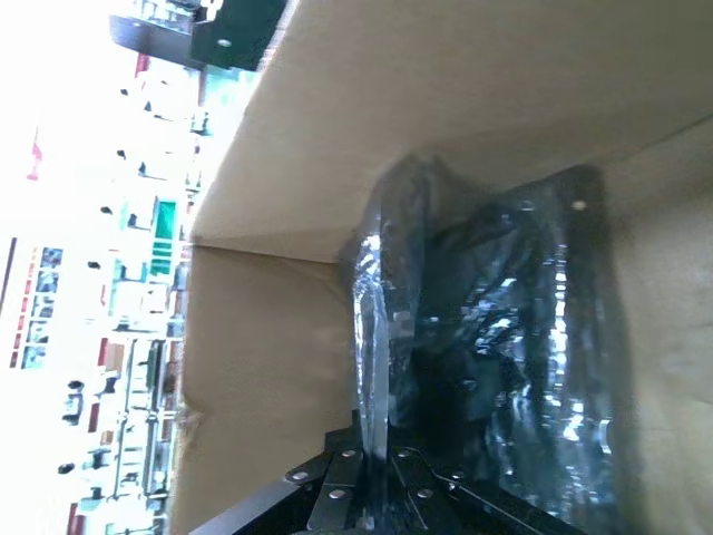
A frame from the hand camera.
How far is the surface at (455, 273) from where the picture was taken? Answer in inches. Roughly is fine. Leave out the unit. 10
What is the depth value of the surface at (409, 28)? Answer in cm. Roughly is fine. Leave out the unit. 13
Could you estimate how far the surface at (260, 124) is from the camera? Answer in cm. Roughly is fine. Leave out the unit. 18
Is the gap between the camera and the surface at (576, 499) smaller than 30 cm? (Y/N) Y
